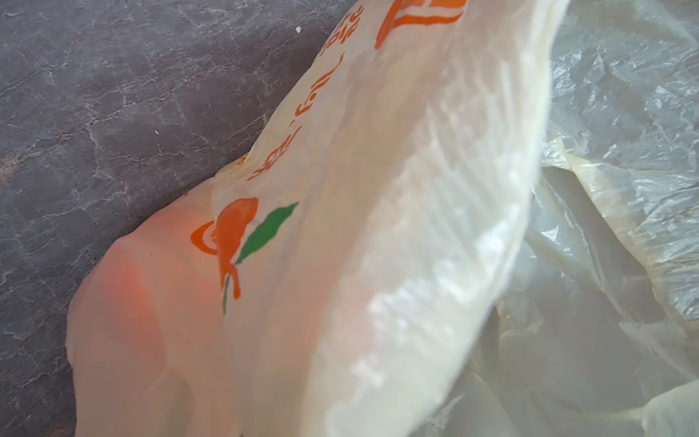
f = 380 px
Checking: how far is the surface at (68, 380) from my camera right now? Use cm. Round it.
~21 cm
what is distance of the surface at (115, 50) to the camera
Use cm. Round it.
~28 cm
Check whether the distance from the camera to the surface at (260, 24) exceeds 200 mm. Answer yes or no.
Yes
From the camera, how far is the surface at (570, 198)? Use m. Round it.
~0.25 m
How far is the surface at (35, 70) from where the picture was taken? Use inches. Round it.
~10 in
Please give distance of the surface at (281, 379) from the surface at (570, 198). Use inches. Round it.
~9 in
